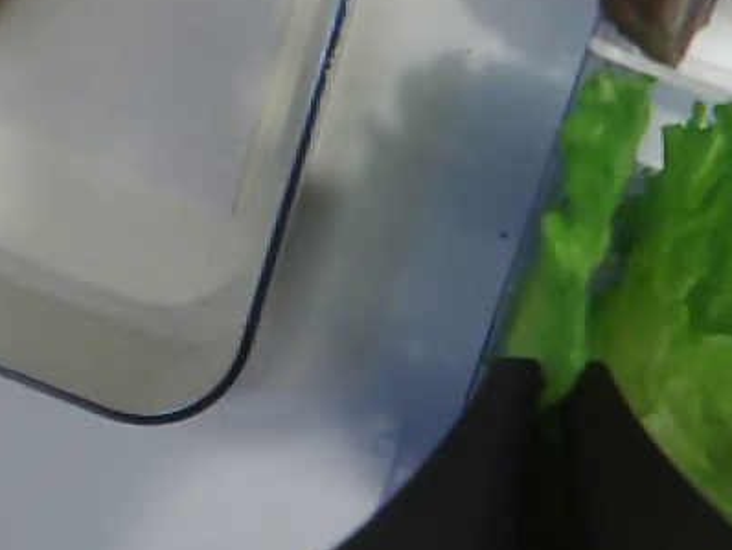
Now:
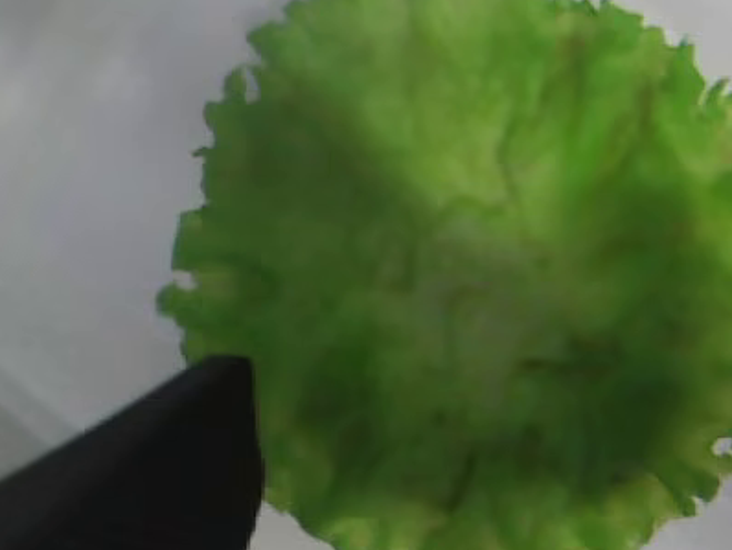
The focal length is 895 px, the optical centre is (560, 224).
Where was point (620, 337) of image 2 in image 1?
out of view
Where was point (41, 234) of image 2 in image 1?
out of view
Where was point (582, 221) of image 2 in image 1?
out of view
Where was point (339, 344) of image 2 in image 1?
out of view
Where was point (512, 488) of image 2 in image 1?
out of view
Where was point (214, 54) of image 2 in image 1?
out of view
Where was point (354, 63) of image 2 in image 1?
out of view
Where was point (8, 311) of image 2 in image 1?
out of view
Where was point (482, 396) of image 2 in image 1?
out of view
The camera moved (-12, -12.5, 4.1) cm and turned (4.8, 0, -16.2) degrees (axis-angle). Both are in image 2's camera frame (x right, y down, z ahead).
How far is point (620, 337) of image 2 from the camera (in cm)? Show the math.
Match in image 1: out of view, so can't triangulate
Depth ≈ 16.0 cm
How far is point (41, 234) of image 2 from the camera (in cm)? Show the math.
Match in image 1: out of view, so can't triangulate
Depth ≈ 20.0 cm
